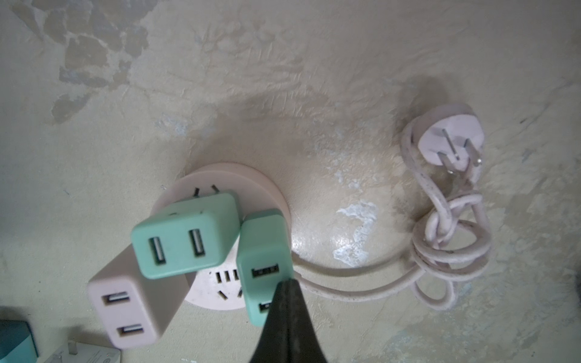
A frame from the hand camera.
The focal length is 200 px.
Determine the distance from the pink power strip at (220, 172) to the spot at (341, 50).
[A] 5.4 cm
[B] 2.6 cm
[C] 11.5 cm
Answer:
C
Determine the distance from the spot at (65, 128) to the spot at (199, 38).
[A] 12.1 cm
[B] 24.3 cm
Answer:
A
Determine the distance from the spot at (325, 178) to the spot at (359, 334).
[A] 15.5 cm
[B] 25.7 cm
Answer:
A
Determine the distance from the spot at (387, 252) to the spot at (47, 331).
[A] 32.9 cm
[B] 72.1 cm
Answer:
A
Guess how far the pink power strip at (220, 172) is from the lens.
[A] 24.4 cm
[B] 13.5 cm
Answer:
B
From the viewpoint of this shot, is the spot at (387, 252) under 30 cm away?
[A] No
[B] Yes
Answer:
B
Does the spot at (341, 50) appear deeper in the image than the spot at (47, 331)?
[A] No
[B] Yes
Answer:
A
